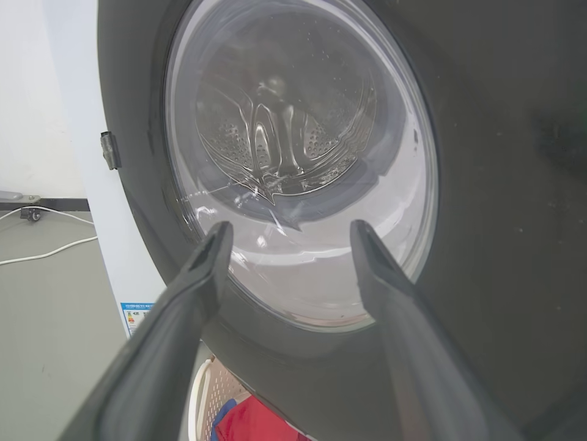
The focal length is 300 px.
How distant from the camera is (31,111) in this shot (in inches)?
34.51

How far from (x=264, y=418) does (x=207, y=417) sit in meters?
0.084

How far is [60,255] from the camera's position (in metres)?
0.873

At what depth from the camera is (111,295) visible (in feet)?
2.471

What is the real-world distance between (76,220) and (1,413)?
667 mm

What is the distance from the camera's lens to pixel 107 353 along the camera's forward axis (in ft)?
2.031

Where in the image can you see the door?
(518, 184)

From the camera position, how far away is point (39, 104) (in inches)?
34.19

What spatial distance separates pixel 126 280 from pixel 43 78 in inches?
29.04

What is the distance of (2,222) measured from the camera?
0.986 m

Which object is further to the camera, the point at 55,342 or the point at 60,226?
the point at 60,226

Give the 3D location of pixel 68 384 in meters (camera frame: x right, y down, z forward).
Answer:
(-0.425, 0.310, 0.560)

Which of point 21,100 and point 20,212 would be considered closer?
point 21,100

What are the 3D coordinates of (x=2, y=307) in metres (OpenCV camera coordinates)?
(-0.697, 0.208, 0.697)

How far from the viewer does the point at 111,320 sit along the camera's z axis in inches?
27.20

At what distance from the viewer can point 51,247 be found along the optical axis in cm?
90.0

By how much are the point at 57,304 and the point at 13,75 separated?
66.6 centimetres
